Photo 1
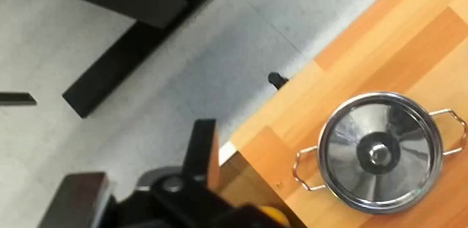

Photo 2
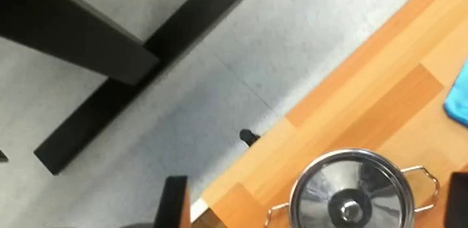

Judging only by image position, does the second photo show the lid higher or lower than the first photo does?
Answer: Lower
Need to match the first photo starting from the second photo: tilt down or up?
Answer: Down
